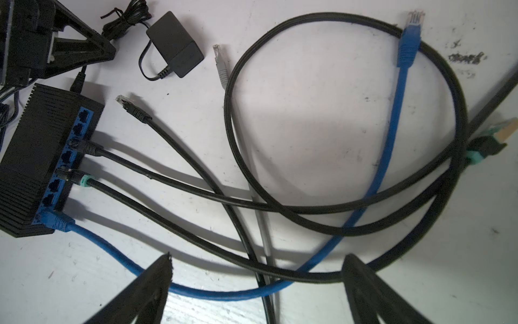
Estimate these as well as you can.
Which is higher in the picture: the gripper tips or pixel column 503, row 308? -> the gripper tips
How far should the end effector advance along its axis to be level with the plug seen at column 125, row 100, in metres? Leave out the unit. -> 0.142
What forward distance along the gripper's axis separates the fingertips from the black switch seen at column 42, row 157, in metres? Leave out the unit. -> 0.102
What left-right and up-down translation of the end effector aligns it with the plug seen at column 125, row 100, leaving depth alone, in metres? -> left 0.141, up 0.052
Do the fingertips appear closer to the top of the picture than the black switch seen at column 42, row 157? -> no
